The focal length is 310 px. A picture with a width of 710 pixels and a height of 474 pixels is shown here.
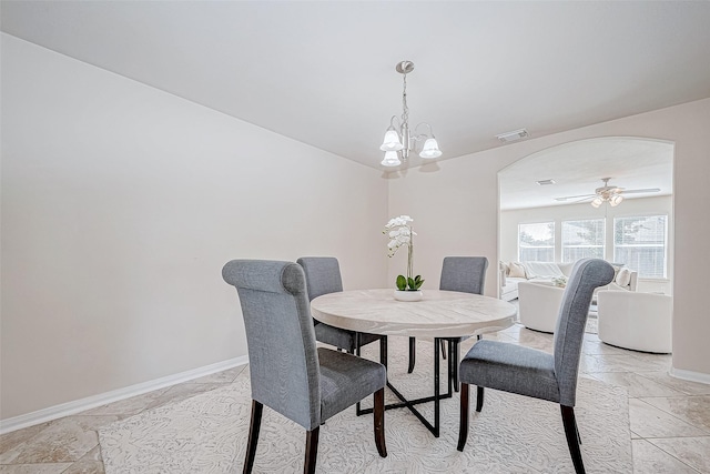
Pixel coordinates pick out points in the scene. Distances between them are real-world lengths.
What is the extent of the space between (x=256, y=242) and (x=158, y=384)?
138cm

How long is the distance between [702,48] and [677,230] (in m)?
1.50

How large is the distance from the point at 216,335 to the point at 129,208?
1.26 m

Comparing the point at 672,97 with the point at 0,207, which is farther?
the point at 672,97

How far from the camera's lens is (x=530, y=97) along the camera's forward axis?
2494mm

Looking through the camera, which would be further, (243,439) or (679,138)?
(679,138)

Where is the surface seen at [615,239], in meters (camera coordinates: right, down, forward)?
(5.99, 0.05, 7.13)

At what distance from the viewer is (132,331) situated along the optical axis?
2238 millimetres

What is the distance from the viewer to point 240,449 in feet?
5.38

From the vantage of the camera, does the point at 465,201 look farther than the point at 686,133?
Yes

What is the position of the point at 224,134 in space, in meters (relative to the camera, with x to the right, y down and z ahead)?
(-1.18, -0.93, 2.81)

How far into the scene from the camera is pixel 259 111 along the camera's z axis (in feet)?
9.09

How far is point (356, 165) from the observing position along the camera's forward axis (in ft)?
14.2

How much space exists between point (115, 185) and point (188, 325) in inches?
46.9

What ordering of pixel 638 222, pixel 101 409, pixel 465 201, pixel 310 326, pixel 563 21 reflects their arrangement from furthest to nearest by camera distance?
1. pixel 638 222
2. pixel 465 201
3. pixel 101 409
4. pixel 563 21
5. pixel 310 326

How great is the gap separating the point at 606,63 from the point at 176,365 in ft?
12.4

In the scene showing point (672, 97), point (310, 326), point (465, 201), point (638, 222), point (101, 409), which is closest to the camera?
point (310, 326)

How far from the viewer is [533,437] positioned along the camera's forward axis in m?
1.73

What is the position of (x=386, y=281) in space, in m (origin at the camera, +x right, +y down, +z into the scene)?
(0.49, 0.69, 4.81)

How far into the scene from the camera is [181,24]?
1699 mm

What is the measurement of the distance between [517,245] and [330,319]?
871 centimetres

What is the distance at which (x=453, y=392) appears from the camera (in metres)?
2.28

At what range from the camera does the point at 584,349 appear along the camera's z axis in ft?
10.8
